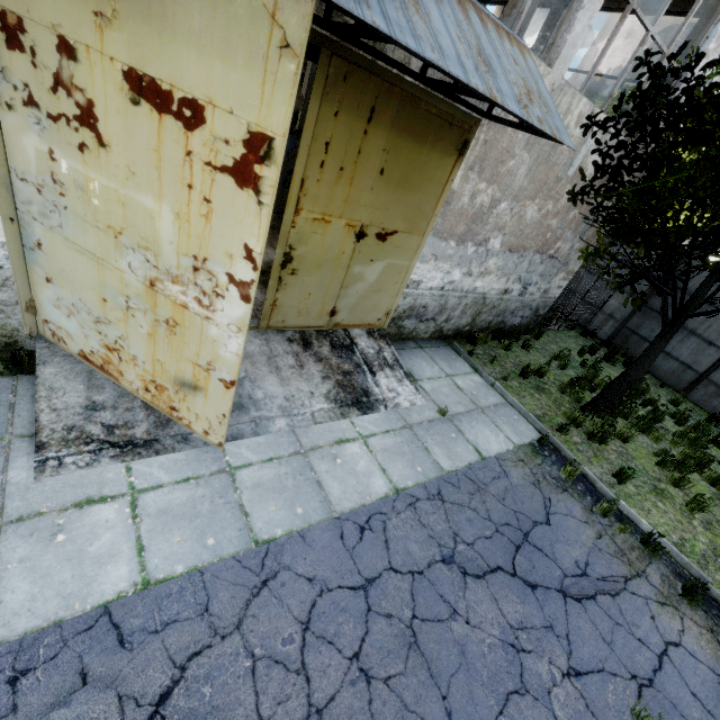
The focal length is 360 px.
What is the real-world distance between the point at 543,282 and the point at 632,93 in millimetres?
5694

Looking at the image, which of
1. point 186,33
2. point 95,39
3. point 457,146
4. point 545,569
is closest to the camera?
point 186,33

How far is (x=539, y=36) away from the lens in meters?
10.7

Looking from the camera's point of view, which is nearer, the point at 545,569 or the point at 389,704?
the point at 389,704

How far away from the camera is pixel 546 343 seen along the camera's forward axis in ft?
38.4

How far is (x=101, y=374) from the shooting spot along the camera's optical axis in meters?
4.50

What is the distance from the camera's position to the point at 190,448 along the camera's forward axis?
4.40 m

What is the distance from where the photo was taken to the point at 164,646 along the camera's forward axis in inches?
115

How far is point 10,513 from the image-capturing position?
10.7 ft

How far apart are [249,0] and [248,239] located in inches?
52.7

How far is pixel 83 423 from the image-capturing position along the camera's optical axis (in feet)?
13.3

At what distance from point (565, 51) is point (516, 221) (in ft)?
9.16

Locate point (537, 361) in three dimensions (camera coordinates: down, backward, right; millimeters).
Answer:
(48, -10273, 5056)

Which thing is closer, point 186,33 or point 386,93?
point 186,33

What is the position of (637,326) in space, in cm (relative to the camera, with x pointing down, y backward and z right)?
(-121, -1309, 1009)

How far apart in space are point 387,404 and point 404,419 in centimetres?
39

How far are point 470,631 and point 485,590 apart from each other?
1.82 ft

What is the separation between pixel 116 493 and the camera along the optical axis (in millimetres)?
3713

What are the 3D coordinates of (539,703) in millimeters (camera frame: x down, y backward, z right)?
(3369, -3529, 1759)

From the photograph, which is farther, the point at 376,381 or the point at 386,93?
the point at 376,381

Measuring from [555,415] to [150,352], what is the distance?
8053mm

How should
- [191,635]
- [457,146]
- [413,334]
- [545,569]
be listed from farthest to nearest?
[413,334] → [457,146] → [545,569] → [191,635]

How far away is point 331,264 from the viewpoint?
5.99 meters
